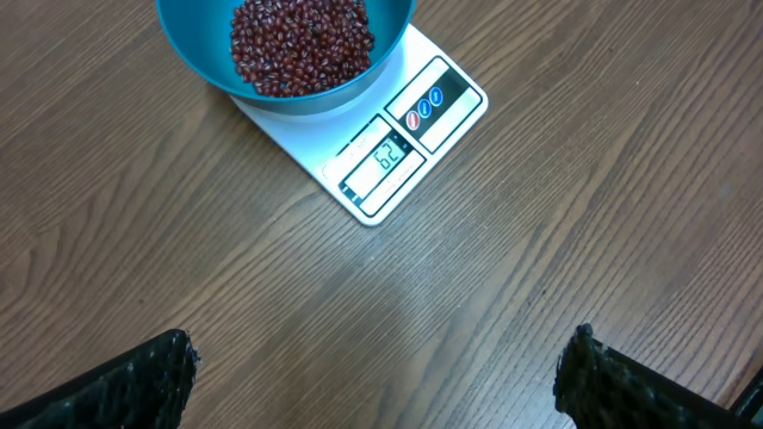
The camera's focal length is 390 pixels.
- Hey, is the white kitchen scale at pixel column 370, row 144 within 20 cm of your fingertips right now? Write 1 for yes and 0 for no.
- 0
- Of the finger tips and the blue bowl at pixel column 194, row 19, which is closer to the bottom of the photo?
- the finger tips
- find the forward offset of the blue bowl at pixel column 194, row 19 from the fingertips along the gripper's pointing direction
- about 9.2 in
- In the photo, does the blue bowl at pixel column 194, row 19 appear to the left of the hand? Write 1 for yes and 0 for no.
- 1
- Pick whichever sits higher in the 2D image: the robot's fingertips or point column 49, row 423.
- the robot's fingertips
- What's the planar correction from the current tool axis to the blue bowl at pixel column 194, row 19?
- left: 5.2 in / up: 3.0 in
